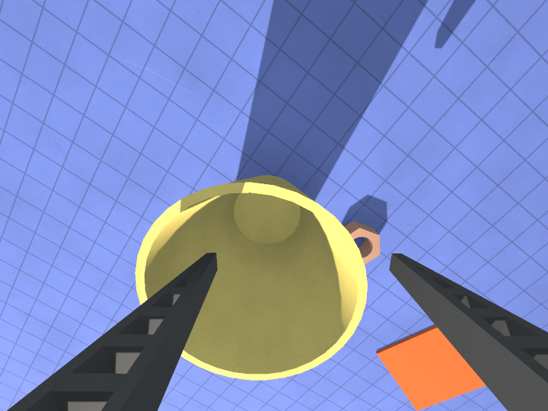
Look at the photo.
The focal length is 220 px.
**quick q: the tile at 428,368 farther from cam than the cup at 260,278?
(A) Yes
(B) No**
(A) Yes

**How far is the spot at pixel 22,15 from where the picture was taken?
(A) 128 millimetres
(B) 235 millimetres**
(A) 128 millimetres

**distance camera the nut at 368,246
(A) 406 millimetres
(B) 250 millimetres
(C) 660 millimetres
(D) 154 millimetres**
(D) 154 millimetres

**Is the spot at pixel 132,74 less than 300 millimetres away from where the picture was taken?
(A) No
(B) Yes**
(B) Yes

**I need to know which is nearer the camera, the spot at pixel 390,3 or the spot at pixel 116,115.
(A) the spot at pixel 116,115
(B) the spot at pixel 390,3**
(B) the spot at pixel 390,3

